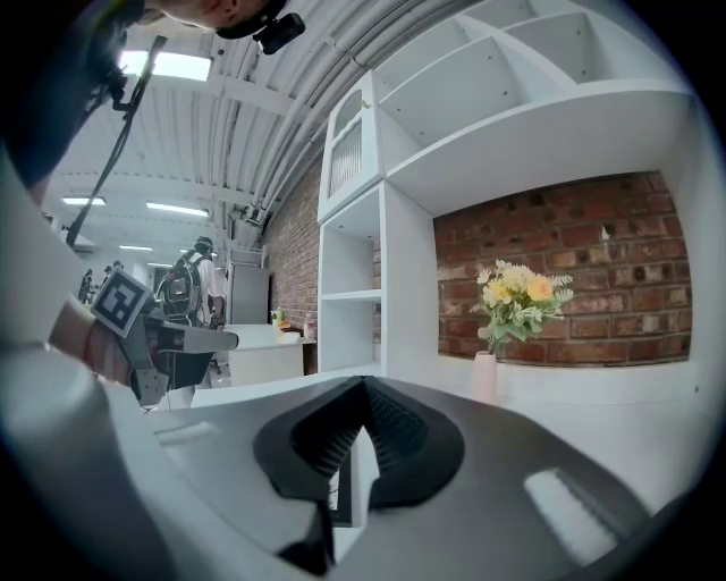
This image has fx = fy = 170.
Find the depth of the surface at <488, 226>.
Options: 0.2 m | 0.4 m
0.4 m
Am I right that the surface at <352, 169> is closer to the camera than the surface at <309, 356>, or not?
Options: Yes | No
Yes
What's the range from the camera to the surface at <302, 262>?
Options: 0.7 m | 0.4 m | 0.2 m | 1.4 m
1.4 m
Is the surface at <294, 221> or is the surface at <263, 289> the farther one from the camera?
Options: the surface at <294, 221> | the surface at <263, 289>
the surface at <263, 289>
What's the distance from my viewpoint to the surface at <255, 175>?
Options: 2.0 m | 1.2 m
2.0 m
How far does the surface at <352, 169> sit from the surface at <488, 226>?
Options: 0.4 m | 0.9 m
0.4 m
Report the point-to-point distance between the surface at <302, 262> and the surface at <309, 356>.
Options: 0.8 m | 0.4 m
0.8 m
